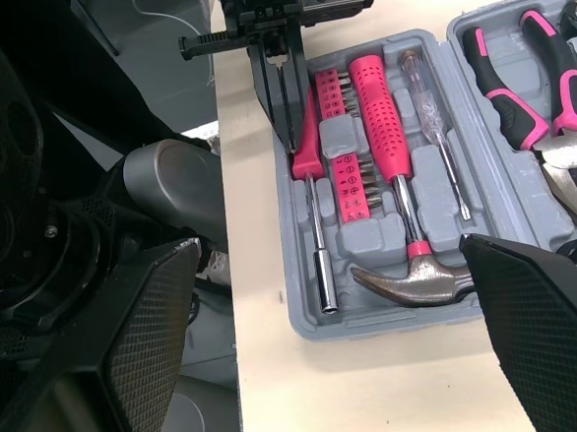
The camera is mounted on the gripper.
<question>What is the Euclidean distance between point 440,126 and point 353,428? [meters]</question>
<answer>Roughly 0.175 meters.</answer>
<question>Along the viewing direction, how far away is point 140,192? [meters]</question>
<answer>Roughly 0.376 meters.</answer>
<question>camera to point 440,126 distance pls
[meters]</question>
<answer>Roughly 0.233 meters.</answer>
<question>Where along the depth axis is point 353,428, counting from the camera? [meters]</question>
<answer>Roughly 0.194 meters.</answer>
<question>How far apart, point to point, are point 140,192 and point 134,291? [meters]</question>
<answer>Roughly 0.331 meters.</answer>
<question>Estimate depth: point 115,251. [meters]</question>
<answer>Roughly 0.297 meters.</answer>
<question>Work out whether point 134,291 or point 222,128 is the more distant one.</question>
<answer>Point 222,128.</answer>
